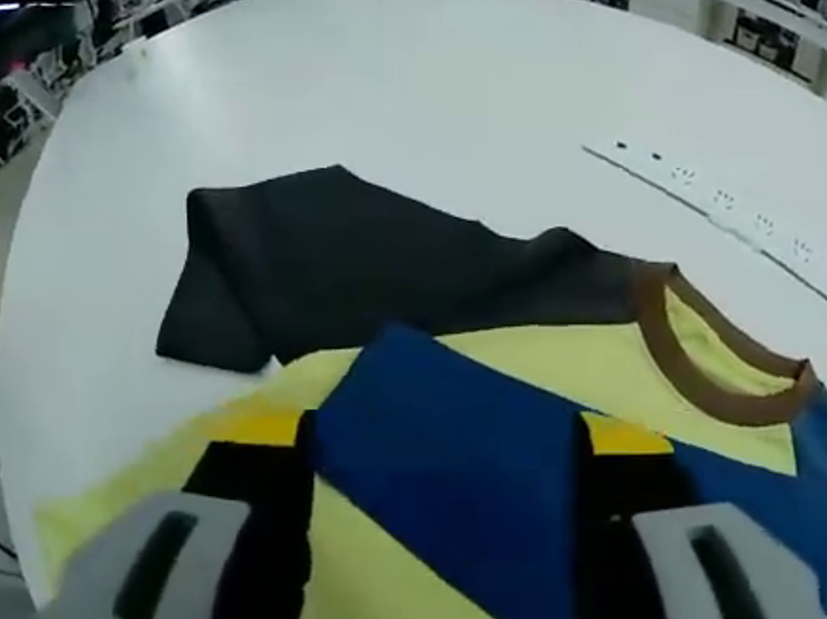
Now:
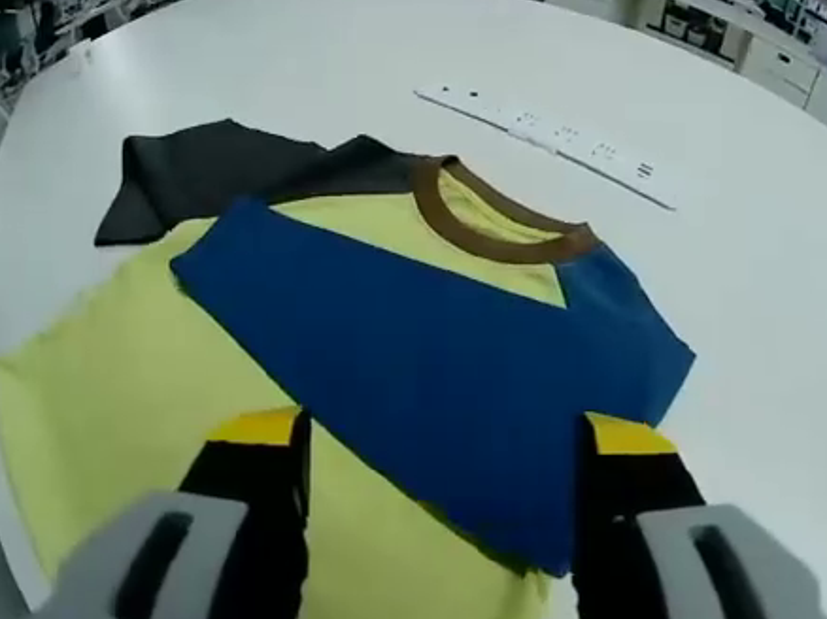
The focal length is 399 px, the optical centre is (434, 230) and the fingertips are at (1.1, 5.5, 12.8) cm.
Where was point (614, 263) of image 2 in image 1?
out of view
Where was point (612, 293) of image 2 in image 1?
out of view
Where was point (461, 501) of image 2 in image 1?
out of view
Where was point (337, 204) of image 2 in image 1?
[541, 341]
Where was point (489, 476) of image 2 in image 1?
out of view
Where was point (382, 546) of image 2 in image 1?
out of view
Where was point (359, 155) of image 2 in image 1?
[561, 259]
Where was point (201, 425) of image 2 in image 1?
out of view
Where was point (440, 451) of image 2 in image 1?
out of view
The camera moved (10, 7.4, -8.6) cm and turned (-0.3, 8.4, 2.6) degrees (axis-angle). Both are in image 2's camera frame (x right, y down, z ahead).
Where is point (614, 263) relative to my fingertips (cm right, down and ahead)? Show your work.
In image 1: out of view, so can't triangulate
Depth by eye ≈ 24.8 cm
Right of the camera ≈ 12.0 cm
Down from the camera ≈ 2.2 cm
Offset = (right, down, depth) - fingertips = (12.0, 2.2, 24.8) - (1.1, 5.5, 12.8) = (10.9, -3.3, 12.0) cm
Between the fingers? no
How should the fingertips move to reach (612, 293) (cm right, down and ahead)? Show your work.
In image 1: out of view, so can't triangulate
Depth by eye ≈ 23.3 cm
Right of the camera ≈ 11.3 cm
Down from the camera ≈ 4.0 cm
Offset = (right, down, depth) - fingertips = (11.3, 4.0, 23.3) - (1.1, 5.5, 12.8) = (10.2, -1.5, 10.5) cm
Between the fingers? no
